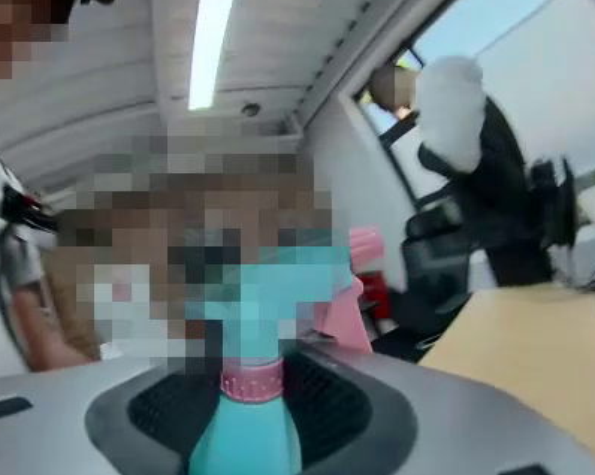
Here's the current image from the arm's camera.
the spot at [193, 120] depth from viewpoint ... 216.6 centimeters
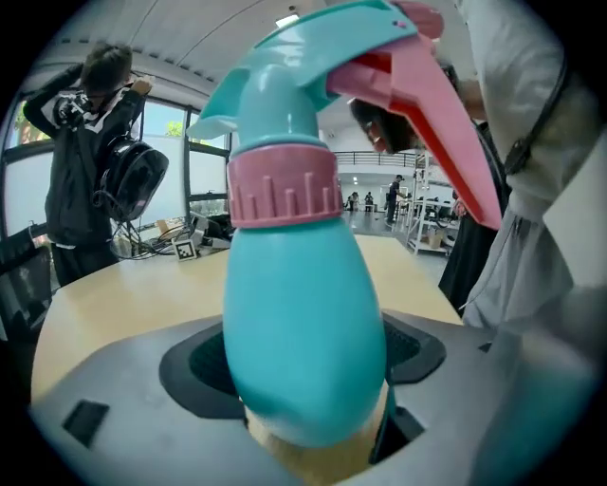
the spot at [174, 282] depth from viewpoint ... 26.0 centimeters
